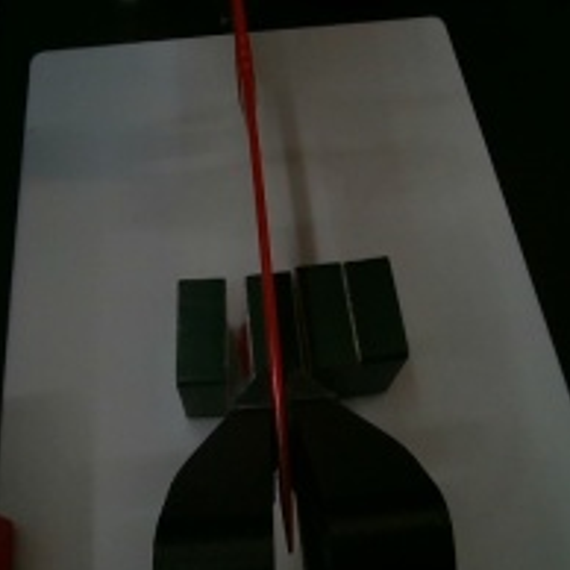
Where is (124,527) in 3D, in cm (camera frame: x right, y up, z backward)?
(-6.4, -7.3, -17.4)

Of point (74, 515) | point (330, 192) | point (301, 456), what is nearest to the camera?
point (301, 456)

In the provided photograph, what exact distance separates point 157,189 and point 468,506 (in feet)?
0.607

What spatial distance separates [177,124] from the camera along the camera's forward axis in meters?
0.256

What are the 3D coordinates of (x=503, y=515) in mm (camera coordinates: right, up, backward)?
(88, -70, -181)

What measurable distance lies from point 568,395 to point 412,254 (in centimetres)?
8.3

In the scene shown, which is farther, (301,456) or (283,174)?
(283,174)

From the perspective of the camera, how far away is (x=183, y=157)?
0.247 metres

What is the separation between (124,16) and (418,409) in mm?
251

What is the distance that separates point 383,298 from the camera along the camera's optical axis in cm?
17.6

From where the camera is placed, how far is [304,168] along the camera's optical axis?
9.66 inches

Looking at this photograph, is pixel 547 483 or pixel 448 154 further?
pixel 448 154

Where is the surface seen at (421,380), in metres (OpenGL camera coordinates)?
(0.060, -0.032, -0.202)

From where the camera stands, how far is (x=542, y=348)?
0.691 feet

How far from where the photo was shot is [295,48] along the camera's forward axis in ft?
0.920

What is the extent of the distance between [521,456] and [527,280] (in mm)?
68

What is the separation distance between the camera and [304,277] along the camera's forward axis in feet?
0.587

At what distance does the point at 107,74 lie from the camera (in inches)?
10.60

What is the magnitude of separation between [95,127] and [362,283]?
0.170m

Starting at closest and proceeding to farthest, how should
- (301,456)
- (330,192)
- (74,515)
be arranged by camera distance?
1. (301,456)
2. (74,515)
3. (330,192)

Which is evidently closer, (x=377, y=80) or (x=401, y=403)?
(x=401, y=403)

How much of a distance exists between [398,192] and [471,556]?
13.4 cm

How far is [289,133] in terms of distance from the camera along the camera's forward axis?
0.254 m
